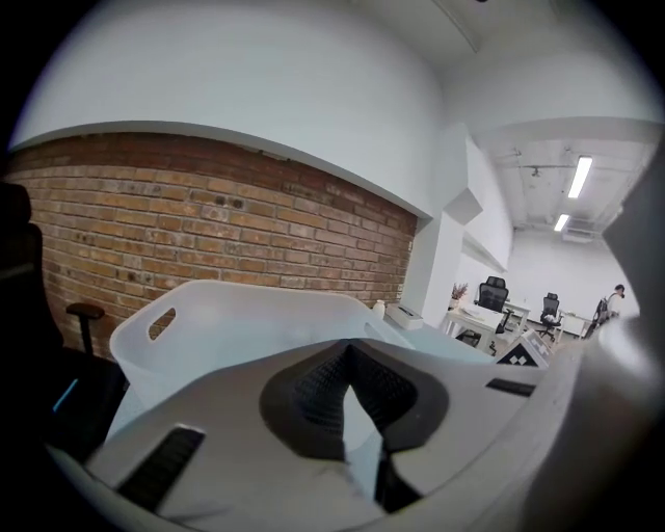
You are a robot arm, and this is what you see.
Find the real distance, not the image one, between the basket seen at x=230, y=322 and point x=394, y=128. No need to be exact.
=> about 1.05 m
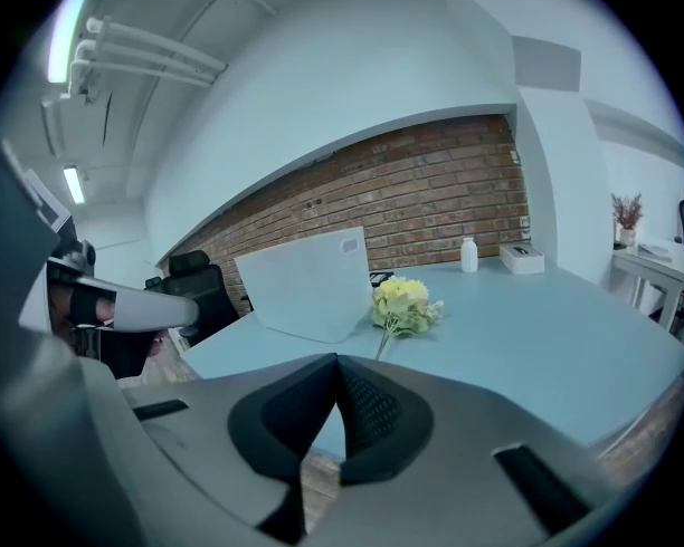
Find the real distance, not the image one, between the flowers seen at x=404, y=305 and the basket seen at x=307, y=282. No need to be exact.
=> about 0.20 m
